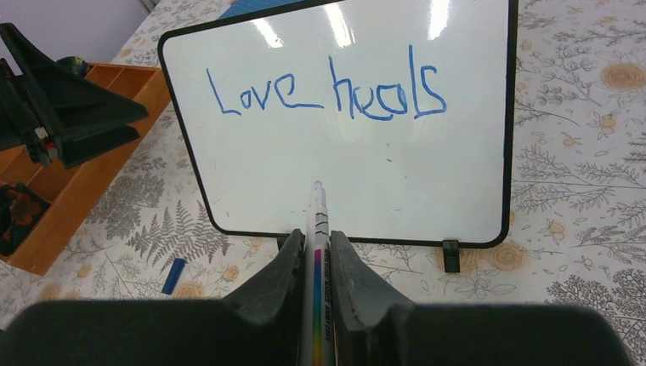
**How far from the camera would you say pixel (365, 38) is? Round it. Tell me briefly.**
The depth of pixel (365, 38) is 28 cm.

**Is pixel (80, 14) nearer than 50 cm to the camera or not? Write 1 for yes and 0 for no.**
0

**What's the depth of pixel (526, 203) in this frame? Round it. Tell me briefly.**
Along the camera's viewing axis, pixel (526, 203) is 35 cm out.

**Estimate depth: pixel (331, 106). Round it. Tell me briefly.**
The depth of pixel (331, 106) is 31 cm.

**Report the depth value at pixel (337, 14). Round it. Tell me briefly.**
Pixel (337, 14) has a depth from the camera of 28 cm.

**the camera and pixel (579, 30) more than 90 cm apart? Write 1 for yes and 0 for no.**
0

